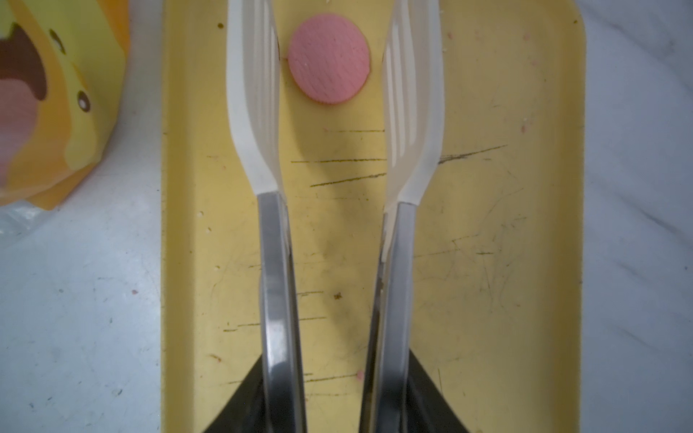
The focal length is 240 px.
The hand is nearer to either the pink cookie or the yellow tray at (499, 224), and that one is the yellow tray.
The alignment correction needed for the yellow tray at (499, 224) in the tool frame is 9.4 cm to the right and 2.1 cm up.
